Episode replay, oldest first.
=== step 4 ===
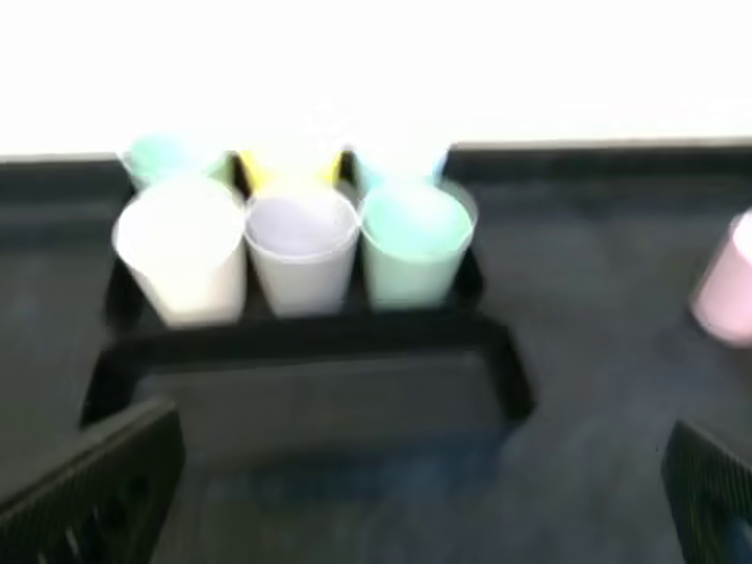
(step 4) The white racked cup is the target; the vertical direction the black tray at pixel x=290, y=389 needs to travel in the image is up.
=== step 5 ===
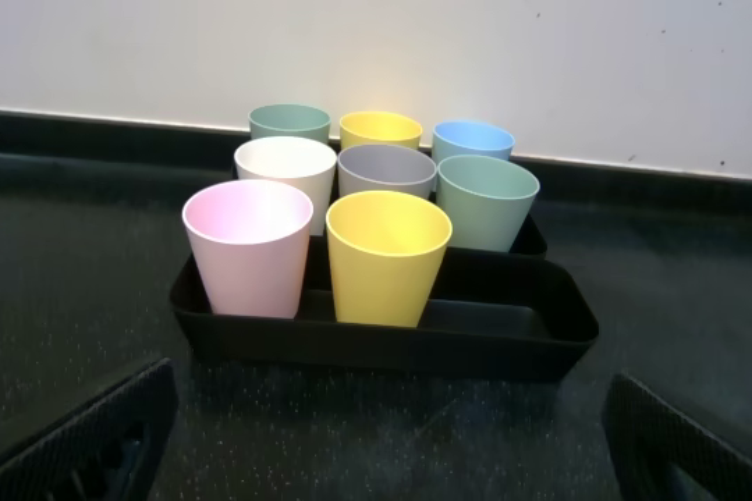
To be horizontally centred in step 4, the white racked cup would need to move right.
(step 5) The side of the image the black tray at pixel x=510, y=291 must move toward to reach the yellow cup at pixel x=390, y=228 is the left.
